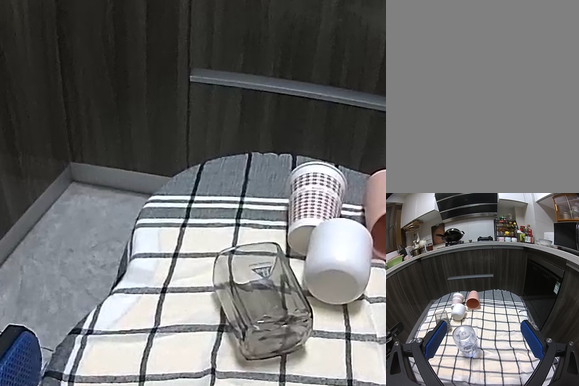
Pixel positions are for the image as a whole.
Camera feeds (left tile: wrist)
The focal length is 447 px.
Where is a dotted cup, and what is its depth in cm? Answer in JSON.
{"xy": [314, 200], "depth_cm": 49.0}
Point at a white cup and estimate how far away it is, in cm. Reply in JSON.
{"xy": [337, 259], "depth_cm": 41.1}
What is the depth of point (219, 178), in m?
0.622
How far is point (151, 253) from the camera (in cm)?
48.6
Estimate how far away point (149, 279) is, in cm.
45.6
